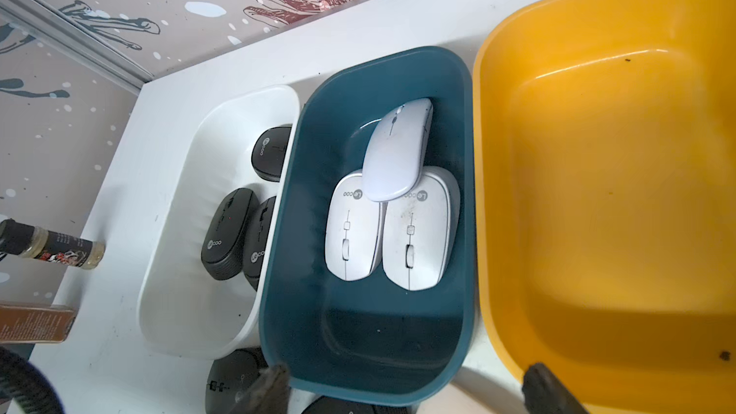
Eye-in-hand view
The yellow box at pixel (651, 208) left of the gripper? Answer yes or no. no
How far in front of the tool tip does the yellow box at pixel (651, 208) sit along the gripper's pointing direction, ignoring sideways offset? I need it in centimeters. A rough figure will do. about 13 cm
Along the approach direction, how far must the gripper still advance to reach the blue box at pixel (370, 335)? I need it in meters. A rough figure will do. about 0.13 m
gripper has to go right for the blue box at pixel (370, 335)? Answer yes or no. no
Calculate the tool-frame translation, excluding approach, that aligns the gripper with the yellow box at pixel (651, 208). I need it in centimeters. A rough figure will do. right 16 cm, down 2 cm
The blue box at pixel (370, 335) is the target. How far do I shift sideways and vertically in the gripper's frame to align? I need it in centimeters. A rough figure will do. left 3 cm, down 13 cm
